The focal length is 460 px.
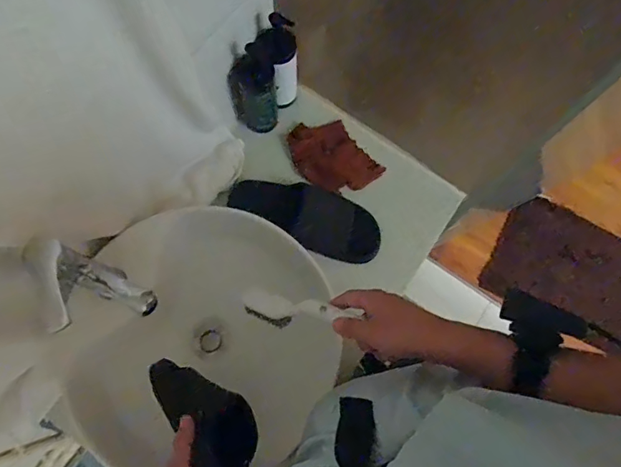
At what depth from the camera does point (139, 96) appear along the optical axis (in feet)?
2.397

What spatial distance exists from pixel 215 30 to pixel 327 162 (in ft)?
0.977

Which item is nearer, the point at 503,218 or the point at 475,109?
the point at 475,109

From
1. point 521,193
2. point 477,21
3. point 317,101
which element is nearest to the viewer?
point 477,21

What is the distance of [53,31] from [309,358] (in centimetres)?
60.0

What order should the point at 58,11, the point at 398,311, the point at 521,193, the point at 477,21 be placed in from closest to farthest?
1. the point at 398,311
2. the point at 58,11
3. the point at 477,21
4. the point at 521,193

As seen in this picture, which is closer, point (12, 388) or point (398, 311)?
point (398, 311)

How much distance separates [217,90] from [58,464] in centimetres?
94.5

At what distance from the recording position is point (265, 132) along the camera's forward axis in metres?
0.868

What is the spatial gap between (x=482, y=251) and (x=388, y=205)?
2.635 feet

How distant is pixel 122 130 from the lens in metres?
0.732

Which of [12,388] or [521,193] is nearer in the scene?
[12,388]

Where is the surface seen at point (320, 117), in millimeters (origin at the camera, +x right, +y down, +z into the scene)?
(20, -234, 927)

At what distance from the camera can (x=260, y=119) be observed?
845 mm

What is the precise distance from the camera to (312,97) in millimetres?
927

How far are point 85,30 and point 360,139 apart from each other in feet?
1.614

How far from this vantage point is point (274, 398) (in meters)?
0.739

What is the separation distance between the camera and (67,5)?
2.047ft

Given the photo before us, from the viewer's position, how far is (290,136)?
2.869 feet

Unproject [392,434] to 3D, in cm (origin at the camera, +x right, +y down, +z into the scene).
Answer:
(7.0, 17.3, 39.3)

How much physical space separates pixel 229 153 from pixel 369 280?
1.147ft

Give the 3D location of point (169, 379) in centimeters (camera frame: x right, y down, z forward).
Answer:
(-18.6, 19.3, 60.3)

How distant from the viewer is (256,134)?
873 mm
